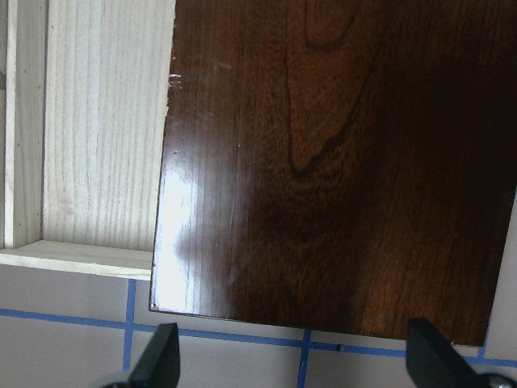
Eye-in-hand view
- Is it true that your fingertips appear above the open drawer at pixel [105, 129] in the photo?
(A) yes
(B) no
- B
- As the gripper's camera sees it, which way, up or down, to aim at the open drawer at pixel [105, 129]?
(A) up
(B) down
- A
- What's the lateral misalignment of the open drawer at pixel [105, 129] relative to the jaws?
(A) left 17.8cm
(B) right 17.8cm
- A
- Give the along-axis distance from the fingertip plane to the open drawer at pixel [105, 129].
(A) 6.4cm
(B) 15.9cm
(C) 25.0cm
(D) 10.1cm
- C
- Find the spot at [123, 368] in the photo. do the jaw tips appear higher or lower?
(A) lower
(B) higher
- B
